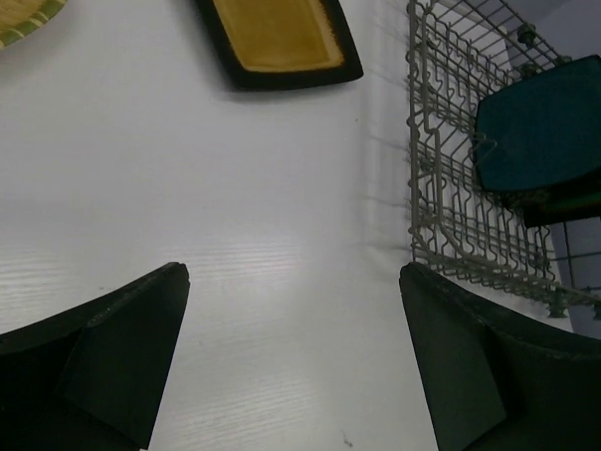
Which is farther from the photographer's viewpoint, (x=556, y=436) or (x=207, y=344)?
(x=207, y=344)

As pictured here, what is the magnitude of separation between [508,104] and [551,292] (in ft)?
0.969

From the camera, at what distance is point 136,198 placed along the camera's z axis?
0.322 meters

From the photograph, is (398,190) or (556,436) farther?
(398,190)

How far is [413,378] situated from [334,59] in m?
0.389

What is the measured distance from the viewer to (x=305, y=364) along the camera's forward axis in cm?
37.3

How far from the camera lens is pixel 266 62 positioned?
41.8 centimetres

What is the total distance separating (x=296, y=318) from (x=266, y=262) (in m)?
0.062

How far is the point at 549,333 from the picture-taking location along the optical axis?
8.0 centimetres

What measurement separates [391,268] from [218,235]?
0.216 m

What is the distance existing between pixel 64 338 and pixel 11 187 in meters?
0.257

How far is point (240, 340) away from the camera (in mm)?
343

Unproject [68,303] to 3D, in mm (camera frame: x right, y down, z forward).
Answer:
(-167, 56, 280)

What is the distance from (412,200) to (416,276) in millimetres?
352

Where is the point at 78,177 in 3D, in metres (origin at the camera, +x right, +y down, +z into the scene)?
(-0.172, -0.037, 0.302)

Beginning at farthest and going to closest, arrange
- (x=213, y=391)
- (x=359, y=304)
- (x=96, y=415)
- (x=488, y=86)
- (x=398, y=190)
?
(x=488, y=86) → (x=398, y=190) → (x=359, y=304) → (x=213, y=391) → (x=96, y=415)

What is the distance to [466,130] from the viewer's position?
618 mm

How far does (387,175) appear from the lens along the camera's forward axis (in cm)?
49.5

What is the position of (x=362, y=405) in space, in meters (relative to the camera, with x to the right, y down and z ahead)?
(0.064, 0.186, 0.397)

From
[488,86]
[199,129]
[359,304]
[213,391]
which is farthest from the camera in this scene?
[488,86]

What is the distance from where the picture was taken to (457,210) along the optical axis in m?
0.555

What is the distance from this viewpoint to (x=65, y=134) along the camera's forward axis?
303 millimetres
